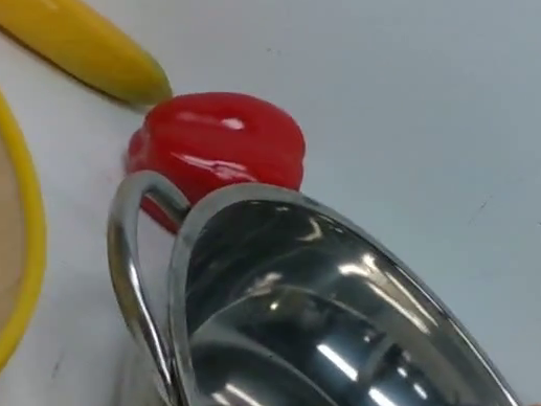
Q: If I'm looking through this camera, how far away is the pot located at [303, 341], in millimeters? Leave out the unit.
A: 482
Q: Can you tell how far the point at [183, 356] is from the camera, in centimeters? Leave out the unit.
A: 32.0
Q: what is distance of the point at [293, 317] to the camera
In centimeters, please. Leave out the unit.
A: 47.6
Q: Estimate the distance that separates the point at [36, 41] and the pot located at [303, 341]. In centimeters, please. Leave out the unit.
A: 20.8
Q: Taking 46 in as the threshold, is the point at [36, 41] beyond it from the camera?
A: No.
